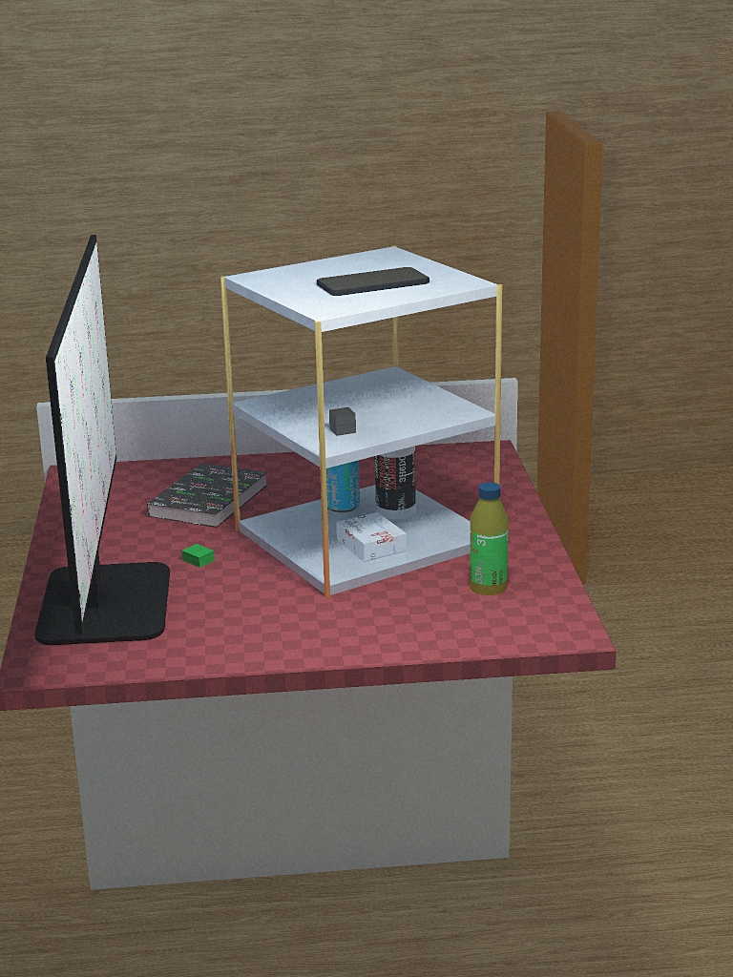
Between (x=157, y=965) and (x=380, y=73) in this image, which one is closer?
(x=157, y=965)

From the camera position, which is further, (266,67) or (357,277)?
(266,67)

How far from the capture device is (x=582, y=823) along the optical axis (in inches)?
122.34

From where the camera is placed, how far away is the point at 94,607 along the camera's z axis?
2.101 metres

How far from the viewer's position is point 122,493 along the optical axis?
97.92 inches

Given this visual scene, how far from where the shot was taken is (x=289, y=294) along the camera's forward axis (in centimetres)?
210.5

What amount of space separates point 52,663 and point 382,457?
59.7 centimetres

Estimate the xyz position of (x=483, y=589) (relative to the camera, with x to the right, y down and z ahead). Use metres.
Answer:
(0.161, 0.138, 2.131)

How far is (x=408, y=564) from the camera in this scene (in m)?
2.201

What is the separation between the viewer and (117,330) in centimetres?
427.2

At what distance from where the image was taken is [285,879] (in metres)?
2.964

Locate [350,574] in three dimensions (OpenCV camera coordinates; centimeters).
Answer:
(-2.2, 12.1, 216.8)

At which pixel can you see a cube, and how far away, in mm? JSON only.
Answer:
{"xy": [342, 421], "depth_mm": 2132}

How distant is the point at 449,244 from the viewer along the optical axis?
4.374 m

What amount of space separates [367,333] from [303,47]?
2.674 ft

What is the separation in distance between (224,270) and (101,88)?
58.5 cm

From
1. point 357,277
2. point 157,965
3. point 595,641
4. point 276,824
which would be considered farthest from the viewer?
point 276,824

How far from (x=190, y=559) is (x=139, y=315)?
2.140 m
